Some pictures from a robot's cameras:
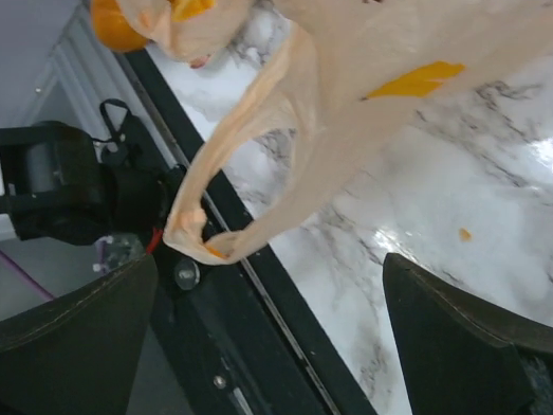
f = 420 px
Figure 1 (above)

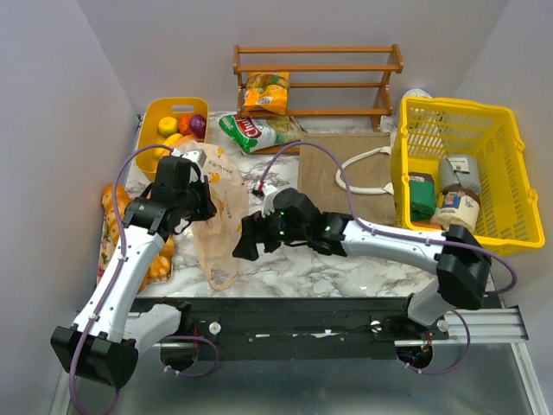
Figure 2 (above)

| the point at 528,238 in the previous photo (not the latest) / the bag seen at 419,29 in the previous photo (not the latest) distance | 15.8 centimeters |
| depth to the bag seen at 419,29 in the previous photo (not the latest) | 15.6 centimeters |
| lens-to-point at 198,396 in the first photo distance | 38.0 centimeters |
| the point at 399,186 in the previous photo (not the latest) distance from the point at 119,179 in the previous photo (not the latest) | 23.6 centimeters |
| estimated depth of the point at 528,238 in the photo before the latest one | 24.6 centimeters |
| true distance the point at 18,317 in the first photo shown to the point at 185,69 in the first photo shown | 36.1 centimeters |
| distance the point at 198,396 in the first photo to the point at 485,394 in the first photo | 35.3 centimeters |
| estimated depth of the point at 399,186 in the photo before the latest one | 29.1 centimeters |
